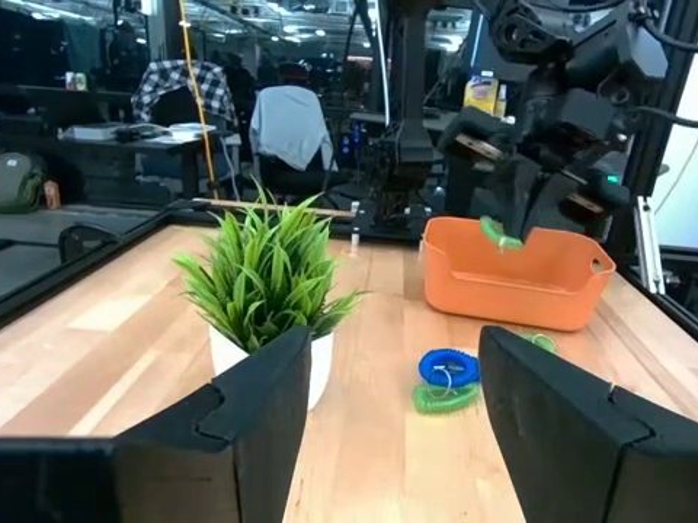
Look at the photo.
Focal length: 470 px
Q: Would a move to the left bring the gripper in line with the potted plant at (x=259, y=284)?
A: yes
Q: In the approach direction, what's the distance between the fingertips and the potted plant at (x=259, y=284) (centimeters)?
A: 17 centimeters
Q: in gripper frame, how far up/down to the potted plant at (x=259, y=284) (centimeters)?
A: 5 centimeters down
